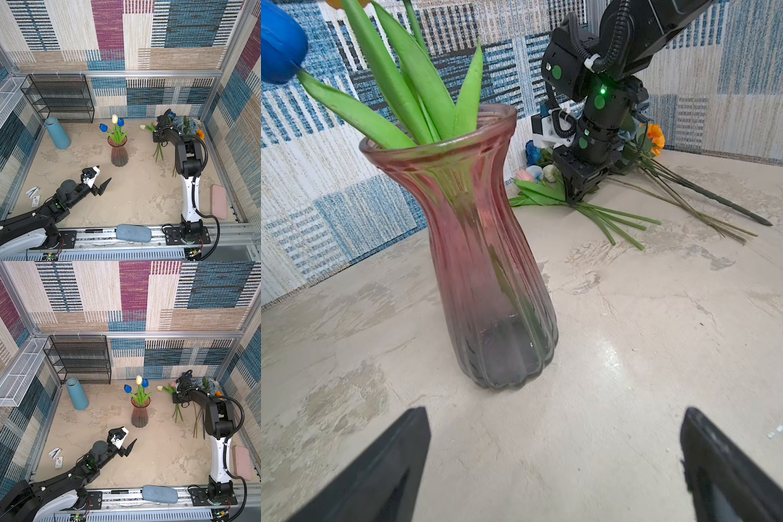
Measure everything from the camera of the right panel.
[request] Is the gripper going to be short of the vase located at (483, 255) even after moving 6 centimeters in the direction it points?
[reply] yep
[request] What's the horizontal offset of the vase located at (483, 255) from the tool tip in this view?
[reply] 4.6 centimeters left
